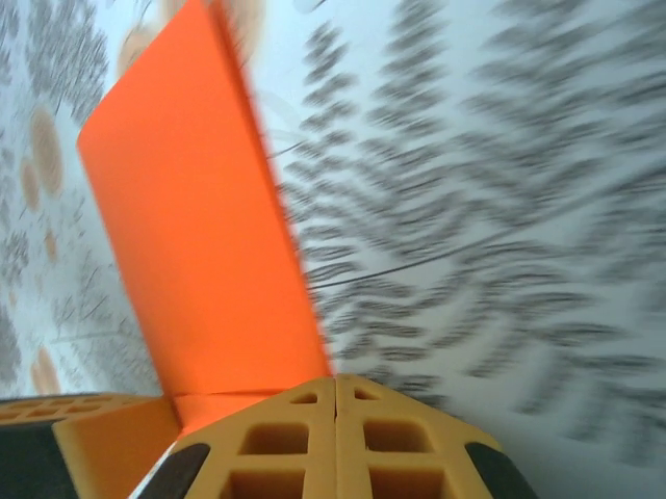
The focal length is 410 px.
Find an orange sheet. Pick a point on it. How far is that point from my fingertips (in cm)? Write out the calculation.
Where the fingertips would meet: pixel (336, 398), depth ≈ 9.4 cm
Orange sheet: pixel (170, 145), depth ≈ 12.1 cm
Forward = object depth - fingertip depth = 12.1 - 9.4 = 2.7 cm
Right of the fingertips ≈ -4.9 cm
Down from the fingertips ≈ -6.5 cm
Distance = sqrt(forward^2 + right^2 + down^2) = sqrt(2.7^2 + (-4.9)^2 + (-6.5)^2) = 8.6 cm
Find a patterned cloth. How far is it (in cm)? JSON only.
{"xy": [468, 150], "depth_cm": 6.5}
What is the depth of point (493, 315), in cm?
6.8
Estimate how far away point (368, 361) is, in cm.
8.8
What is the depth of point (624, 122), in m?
0.052
